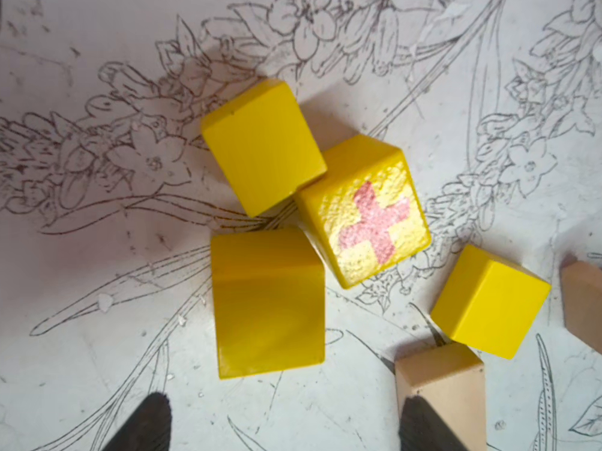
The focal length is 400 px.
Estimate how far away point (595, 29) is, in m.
0.140
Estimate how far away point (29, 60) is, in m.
0.109
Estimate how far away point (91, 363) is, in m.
0.134
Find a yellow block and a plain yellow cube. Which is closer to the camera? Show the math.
Yellow block: pixel (362, 210), depth ≈ 10.7 cm
Plain yellow cube: pixel (494, 295), depth ≈ 14.1 cm
Depths: 10.7 < 14.1
Answer: yellow block
